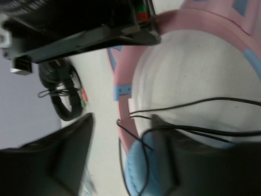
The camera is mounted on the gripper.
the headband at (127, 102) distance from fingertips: 74 millimetres
